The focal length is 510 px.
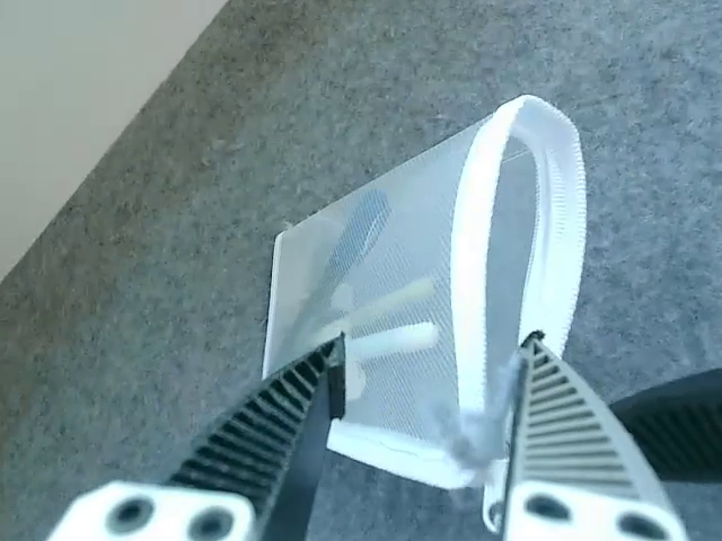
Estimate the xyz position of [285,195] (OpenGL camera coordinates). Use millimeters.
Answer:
(-49, 49, -327)

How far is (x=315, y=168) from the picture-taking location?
0.33 metres

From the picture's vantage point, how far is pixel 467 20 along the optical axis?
327 mm

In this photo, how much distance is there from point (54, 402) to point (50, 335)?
4.8 centimetres

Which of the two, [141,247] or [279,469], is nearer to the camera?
[279,469]

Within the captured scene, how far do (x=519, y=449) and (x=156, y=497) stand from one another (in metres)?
0.06

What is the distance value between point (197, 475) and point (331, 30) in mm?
335

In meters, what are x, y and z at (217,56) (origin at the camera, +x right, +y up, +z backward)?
(-0.107, 0.159, -0.378)

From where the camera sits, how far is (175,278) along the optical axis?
334mm

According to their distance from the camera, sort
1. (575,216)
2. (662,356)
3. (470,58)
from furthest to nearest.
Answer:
1. (470,58)
2. (662,356)
3. (575,216)

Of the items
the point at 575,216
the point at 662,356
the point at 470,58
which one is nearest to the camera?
the point at 575,216

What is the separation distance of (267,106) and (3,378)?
0.874 ft

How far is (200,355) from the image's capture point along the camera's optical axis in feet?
1.03

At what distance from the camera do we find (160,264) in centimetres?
34.1

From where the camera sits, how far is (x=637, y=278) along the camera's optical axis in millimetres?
248

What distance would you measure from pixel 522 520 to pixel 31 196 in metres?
0.45

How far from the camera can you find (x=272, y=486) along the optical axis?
0.09m

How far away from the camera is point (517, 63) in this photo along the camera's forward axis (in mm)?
303

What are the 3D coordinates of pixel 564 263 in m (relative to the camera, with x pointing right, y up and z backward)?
(0.066, 0.003, -0.167)

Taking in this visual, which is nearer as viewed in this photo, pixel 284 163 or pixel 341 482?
pixel 341 482

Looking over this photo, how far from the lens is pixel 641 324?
0.24m

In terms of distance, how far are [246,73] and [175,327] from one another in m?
0.18

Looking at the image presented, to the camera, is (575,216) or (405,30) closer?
(575,216)
